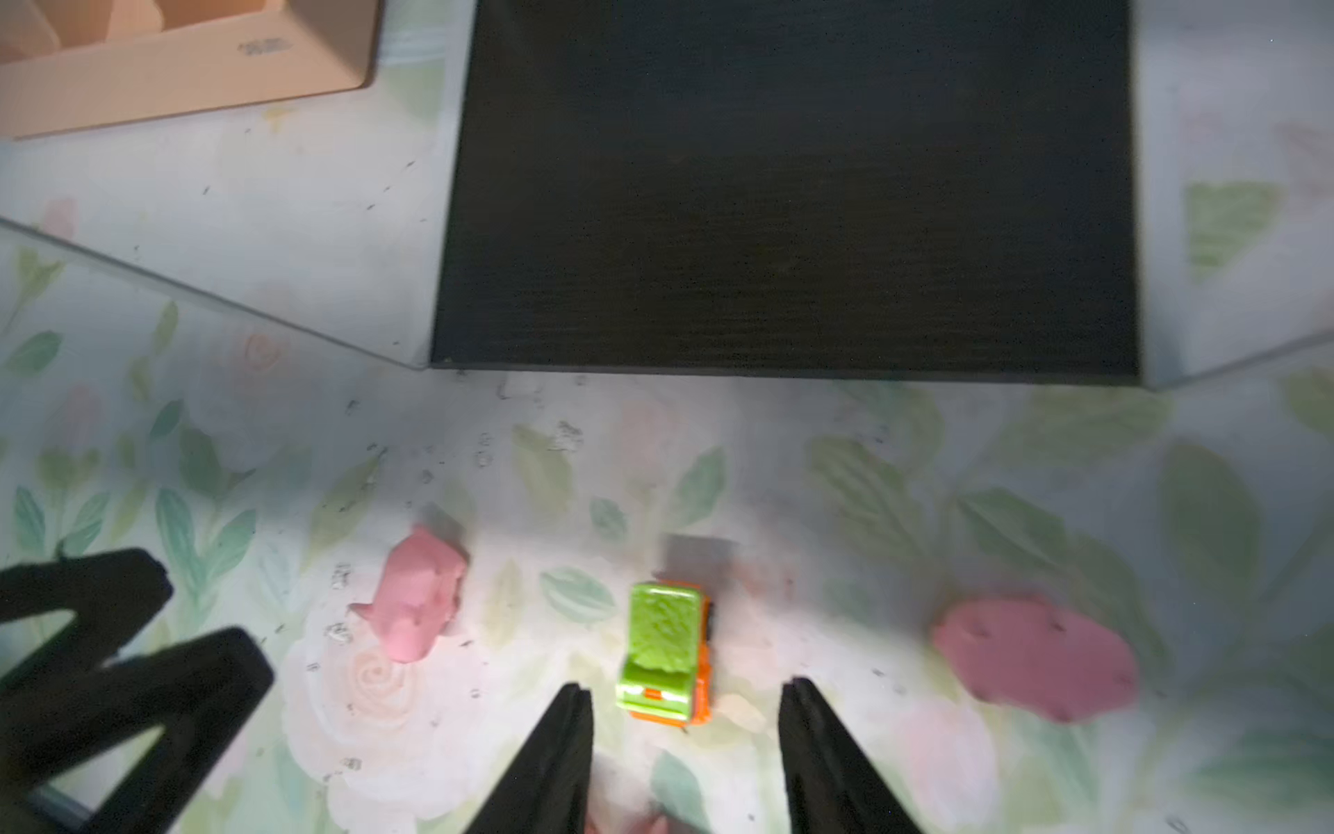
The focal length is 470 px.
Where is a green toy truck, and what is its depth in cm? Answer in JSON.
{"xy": [664, 675], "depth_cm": 16.1}
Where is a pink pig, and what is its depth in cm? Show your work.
Location: (414, 606)
Opposite edges: (382, 573), (448, 623)
Span in the image = √((448 - 382)² + (623 - 573)²) = 83 px
Real span ≈ 3.4 cm
Depth = focal length · real span / span in the image = 470 · 3.4 / 83 = 19.3 cm
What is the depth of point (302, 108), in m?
0.277
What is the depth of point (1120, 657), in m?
0.129
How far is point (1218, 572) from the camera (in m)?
0.150
